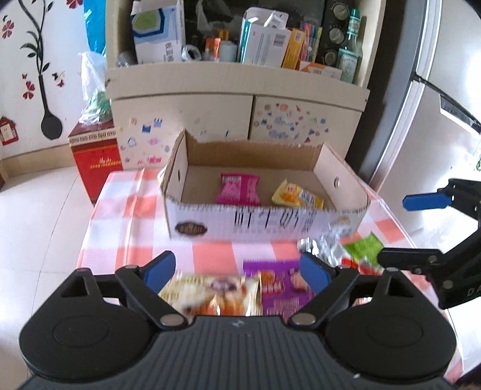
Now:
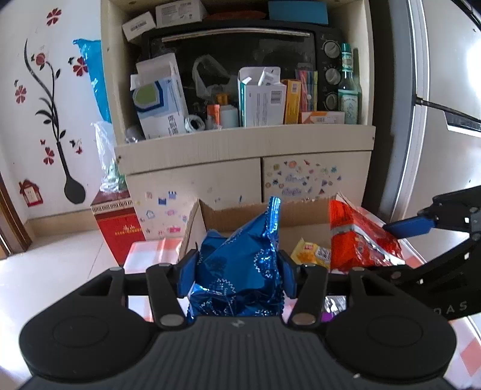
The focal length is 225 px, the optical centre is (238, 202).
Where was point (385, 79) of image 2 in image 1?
[388, 51]
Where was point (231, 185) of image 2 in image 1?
[220, 119]
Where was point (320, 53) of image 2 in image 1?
[328, 12]
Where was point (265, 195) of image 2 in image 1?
[252, 133]
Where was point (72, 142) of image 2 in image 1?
[55, 75]
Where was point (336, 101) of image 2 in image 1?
[335, 59]
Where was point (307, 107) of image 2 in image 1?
[305, 58]
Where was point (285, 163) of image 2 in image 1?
[277, 105]
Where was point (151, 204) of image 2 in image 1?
[134, 131]
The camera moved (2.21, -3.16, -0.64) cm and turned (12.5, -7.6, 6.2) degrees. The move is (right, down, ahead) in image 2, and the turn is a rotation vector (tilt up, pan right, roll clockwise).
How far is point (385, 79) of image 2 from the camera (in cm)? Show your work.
Match in image 1: (388, 51)
Lens distortion: too large to triangulate
Estimated depth ~ 40.2 cm
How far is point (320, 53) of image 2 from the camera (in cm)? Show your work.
Match in image 1: (328, 12)
Lens distortion: too large to triangulate
Estimated depth ~ 39.7 cm
